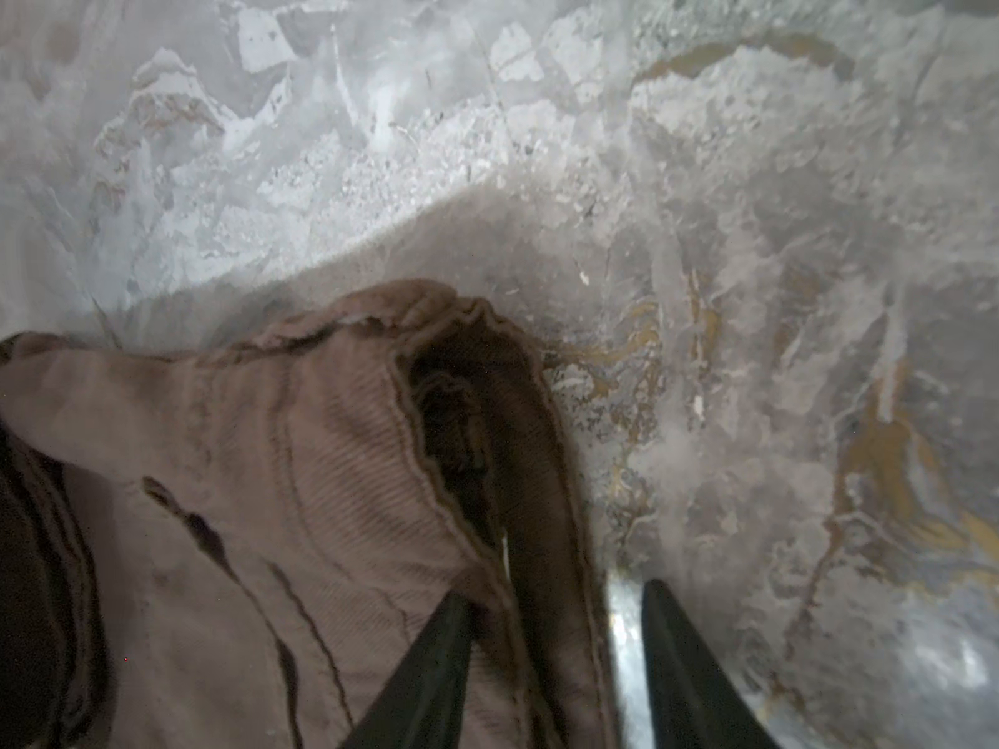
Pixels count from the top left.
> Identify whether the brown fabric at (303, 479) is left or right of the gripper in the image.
Left.
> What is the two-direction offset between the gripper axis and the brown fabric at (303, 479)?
5.3 cm to the left, 2.7 cm up.
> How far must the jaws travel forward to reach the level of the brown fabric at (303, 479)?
0.9 cm.
